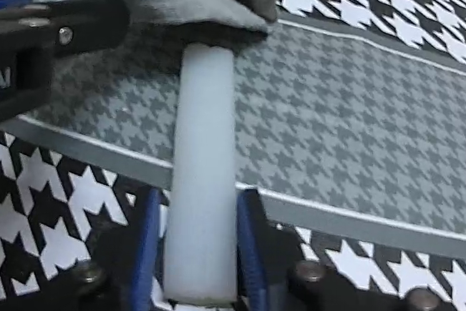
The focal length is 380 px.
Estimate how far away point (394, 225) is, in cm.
12.5
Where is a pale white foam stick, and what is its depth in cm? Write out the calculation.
Location: (204, 150)
Edge pixels: (172, 175), (235, 175)
Apparent span = 235 - 172 = 63 px
Actual span ~ 2.2 cm
Distance from the camera = focal length * actual span / apparent span = 380 * 2.2 / 63 = 13.3 cm
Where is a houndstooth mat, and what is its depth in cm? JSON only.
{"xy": [415, 113], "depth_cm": 16.3}
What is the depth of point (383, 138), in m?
0.152
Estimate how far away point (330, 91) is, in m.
0.169
